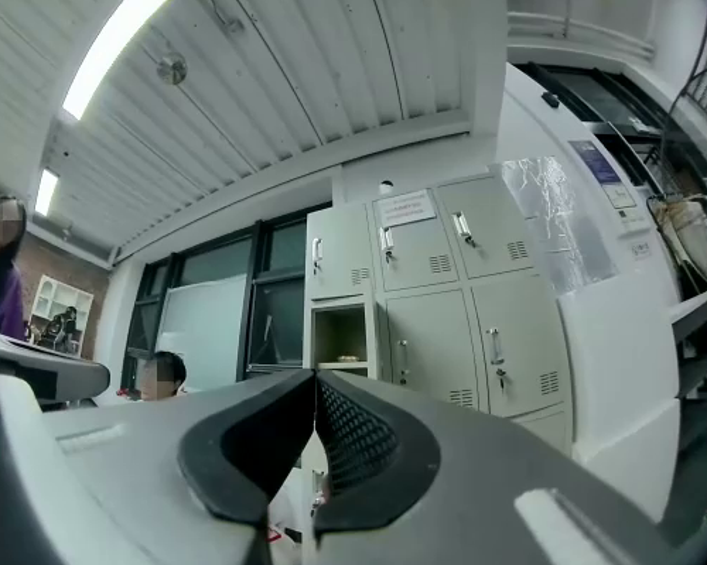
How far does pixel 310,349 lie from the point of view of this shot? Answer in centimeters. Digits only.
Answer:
76.3
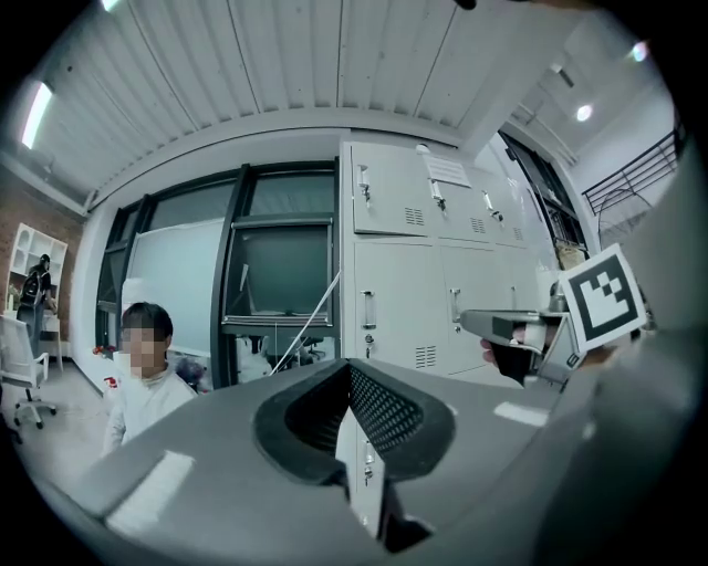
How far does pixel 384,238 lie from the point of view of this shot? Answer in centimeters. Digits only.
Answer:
50.5
